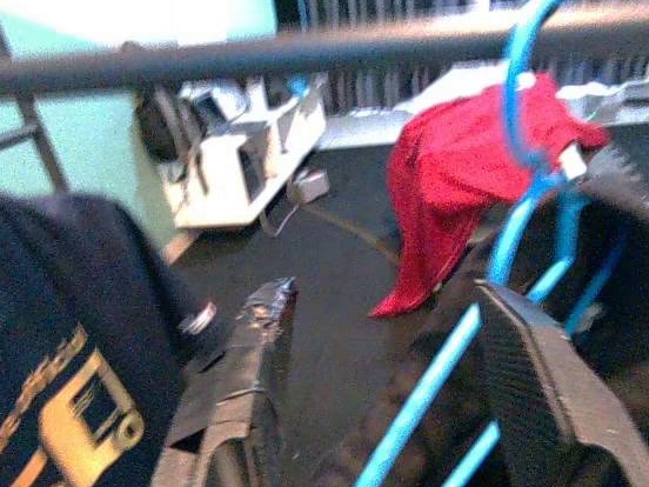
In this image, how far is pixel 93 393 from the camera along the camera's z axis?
1.350 ft

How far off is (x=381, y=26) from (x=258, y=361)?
0.440 feet

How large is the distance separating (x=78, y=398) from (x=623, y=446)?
42.7cm

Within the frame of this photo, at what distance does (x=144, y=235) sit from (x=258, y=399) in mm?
439

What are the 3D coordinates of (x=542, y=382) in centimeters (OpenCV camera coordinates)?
(3.5, 2.2, 7.5)

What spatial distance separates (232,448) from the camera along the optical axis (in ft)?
0.226

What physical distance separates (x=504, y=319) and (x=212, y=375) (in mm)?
56

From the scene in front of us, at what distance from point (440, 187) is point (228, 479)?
1288 millimetres

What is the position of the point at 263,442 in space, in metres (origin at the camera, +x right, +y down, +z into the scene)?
(-0.009, 0.030, 0.072)

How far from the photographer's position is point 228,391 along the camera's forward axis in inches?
3.03

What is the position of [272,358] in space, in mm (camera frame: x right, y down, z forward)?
(-9, 20, 82)

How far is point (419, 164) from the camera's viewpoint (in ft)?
4.518

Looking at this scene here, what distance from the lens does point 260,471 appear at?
0.226 feet

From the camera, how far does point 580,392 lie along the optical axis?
72mm

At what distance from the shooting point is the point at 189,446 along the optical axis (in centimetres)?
7.1

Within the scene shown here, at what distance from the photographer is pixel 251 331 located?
0.286 ft

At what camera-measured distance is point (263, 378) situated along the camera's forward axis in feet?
0.259
